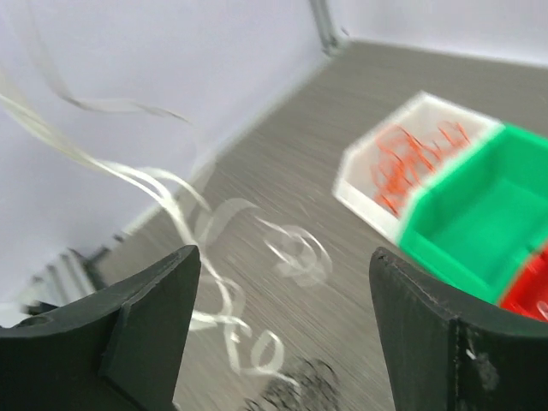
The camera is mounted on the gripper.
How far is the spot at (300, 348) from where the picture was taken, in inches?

16.6 inches

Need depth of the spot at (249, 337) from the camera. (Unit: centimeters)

45.4 centimeters

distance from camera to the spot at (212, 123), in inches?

31.5 inches

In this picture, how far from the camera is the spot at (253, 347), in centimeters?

44.5 centimeters

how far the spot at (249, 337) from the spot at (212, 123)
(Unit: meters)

0.494 meters

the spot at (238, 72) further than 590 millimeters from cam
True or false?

true

